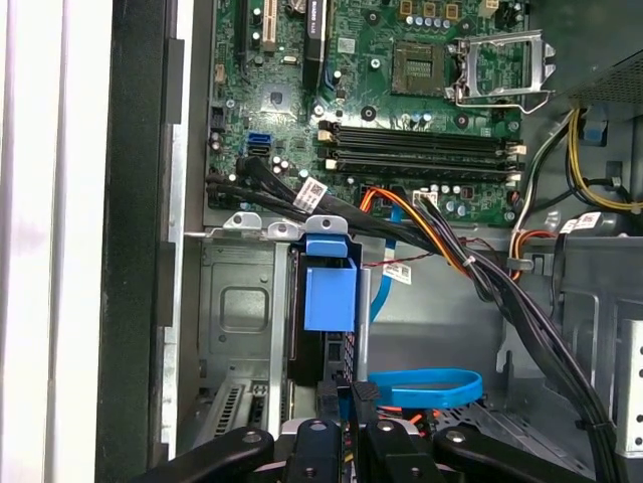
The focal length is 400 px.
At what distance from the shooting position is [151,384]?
147mm

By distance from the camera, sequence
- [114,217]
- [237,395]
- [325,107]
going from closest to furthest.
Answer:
[114,217] < [237,395] < [325,107]

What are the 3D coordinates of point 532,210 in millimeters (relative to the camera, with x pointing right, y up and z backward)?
(177, 30, -329)

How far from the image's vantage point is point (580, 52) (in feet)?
0.881

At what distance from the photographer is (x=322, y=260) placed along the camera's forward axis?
167 mm

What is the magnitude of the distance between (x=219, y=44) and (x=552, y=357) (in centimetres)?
30.5

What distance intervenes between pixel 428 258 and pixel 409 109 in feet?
0.400

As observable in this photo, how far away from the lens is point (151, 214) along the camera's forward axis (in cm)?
14.4

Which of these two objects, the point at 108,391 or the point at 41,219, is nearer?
the point at 108,391

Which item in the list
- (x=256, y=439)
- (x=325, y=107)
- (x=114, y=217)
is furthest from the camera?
(x=325, y=107)

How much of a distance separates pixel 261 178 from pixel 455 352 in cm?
22.0

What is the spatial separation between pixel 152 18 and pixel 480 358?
0.331m

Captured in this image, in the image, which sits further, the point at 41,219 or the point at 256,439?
the point at 41,219

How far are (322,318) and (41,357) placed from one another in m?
0.270

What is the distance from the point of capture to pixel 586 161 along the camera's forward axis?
33.6 cm

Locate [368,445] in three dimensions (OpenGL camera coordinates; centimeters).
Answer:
(1.3, -5.3, -10.5)

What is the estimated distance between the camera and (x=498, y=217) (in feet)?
1.051

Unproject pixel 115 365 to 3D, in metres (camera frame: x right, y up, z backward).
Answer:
(-0.074, -0.043, -0.143)

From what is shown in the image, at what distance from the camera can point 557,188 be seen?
0.333 meters

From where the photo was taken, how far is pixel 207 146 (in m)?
0.296

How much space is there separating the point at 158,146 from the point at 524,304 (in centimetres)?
21.9

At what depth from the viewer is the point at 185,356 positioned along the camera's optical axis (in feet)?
0.853

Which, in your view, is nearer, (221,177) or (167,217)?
(167,217)
